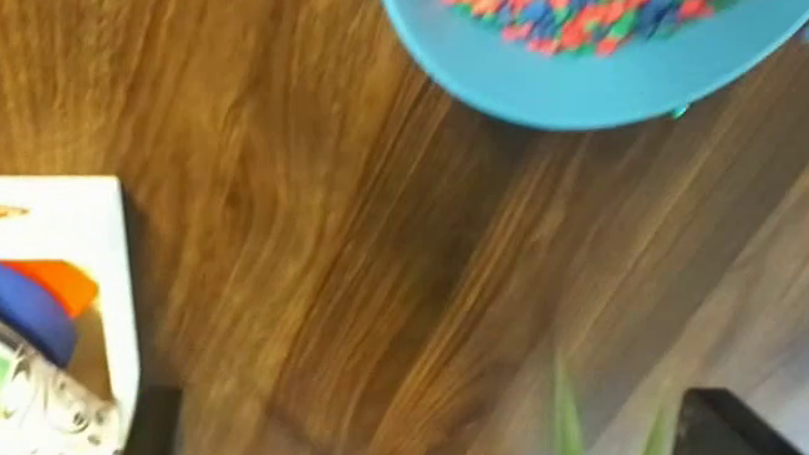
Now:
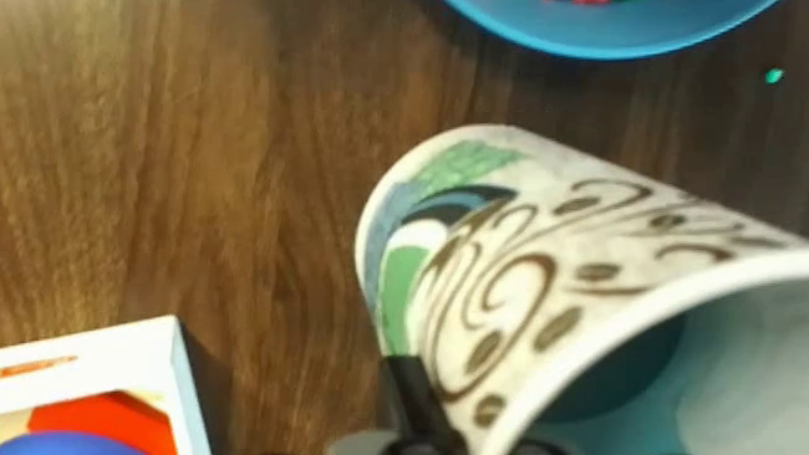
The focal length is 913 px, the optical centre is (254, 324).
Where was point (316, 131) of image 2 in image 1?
[289, 83]
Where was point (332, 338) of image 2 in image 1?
[268, 241]
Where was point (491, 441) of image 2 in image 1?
moved
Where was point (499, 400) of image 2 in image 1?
moved
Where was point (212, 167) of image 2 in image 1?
[193, 94]
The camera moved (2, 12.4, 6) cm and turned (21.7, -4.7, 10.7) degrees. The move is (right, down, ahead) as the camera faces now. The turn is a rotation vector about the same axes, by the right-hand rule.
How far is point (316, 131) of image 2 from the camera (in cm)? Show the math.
In image 1: (289, 83)
Lens distortion: small
Corrected for the turn = (289, 83) rotated by (-21.7, 4.7, -10.7) degrees = (350, 423)
Parallax in y = 423 - 131 = 292 px
Pixels from centre = 423 - 324 = 99 px
Depth = (focal length * move down - pixels from centre * move ahead) / parallax = (913 * 12.4 - 99 * 6) / 292 = (11321.2 - 594) / 292 = 10727.2 / 292 = 36.7 cm
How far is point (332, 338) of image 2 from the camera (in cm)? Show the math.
In image 1: (268, 241)
Lens distortion: small
Corrected for the turn = (268, 241) rotated by (-21.7, 4.7, -10.7) degrees = (363, 584)
Parallax in y = 584 - 338 = 246 px
Pixels from centre = 584 - 324 = 260 px
Depth = (focal length * move down - pixels from centre * move ahead) / parallax = (913 * 12.4 - 260 * 6) / 246 = (11321.2 - 1560) / 246 = 9761.2 / 246 = 39.7 cm
